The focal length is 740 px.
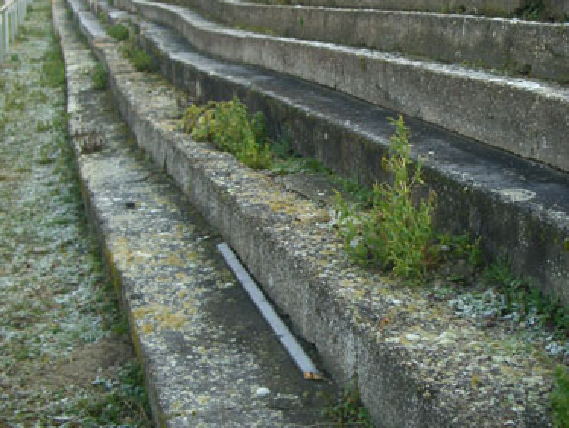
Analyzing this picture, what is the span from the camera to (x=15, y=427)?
10.5 ft

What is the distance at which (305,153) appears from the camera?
15.8ft

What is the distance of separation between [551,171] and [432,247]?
62 centimetres

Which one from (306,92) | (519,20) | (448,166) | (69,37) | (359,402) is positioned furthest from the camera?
(69,37)

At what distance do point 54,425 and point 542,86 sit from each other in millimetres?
2613

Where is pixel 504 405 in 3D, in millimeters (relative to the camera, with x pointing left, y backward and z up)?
(-624, -2083, -544)

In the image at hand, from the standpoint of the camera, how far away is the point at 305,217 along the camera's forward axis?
12.2 ft

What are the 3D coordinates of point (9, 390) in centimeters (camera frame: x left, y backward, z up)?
(123, -349, -79)

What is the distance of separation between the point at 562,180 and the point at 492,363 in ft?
3.22

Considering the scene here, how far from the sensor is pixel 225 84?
20.2 ft

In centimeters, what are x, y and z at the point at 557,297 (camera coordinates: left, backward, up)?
(-93, -248, -29)

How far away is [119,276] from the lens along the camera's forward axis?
13.2 ft

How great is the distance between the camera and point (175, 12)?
34.8 feet

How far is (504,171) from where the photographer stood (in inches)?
122

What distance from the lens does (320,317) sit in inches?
117

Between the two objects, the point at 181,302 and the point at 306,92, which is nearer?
the point at 181,302

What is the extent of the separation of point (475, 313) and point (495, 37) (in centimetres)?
194

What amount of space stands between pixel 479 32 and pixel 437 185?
134 cm

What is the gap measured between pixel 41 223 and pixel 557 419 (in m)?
4.74

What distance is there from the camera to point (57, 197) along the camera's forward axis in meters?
6.55

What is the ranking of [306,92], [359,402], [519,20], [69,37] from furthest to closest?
1. [69,37]
2. [306,92]
3. [519,20]
4. [359,402]

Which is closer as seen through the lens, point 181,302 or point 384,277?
point 384,277

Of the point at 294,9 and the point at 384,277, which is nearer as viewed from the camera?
the point at 384,277
